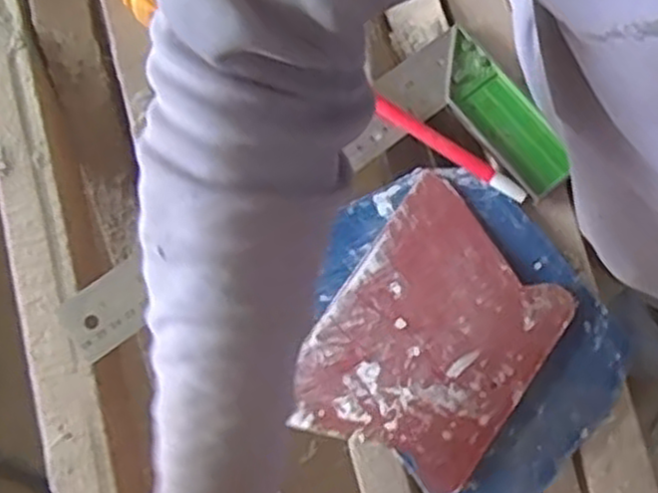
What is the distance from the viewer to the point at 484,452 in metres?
0.437

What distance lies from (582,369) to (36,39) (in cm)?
40.7

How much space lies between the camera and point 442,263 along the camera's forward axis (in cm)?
46.3

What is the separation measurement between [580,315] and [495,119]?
0.131m

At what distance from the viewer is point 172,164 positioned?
30.4cm

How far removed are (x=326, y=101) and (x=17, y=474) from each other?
116.0cm

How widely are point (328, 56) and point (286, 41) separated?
0.022 m

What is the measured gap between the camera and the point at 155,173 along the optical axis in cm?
31.0

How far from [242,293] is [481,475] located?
216 mm

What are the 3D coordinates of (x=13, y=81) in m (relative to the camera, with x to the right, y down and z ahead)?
(-0.203, -0.107, 0.513)

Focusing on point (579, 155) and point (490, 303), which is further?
point (490, 303)

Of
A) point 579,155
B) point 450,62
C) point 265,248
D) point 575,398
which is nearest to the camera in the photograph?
point 265,248

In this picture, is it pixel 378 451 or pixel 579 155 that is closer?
pixel 579 155

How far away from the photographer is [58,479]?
46.0 cm

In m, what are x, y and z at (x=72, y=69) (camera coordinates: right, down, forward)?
(-0.173, -0.120, 0.537)

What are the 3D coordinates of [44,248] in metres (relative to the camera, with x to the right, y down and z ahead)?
(-0.174, 0.001, 0.488)

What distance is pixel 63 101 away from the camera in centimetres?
54.6

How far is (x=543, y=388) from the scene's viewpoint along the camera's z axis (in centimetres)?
44.5

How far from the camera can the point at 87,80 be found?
54.3cm

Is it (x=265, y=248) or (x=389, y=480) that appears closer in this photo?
(x=265, y=248)

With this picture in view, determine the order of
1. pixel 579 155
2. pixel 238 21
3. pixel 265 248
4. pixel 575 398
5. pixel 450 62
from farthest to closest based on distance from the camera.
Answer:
pixel 450 62
pixel 575 398
pixel 579 155
pixel 265 248
pixel 238 21

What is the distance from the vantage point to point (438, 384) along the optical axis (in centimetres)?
44.8

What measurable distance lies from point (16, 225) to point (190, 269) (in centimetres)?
23.7
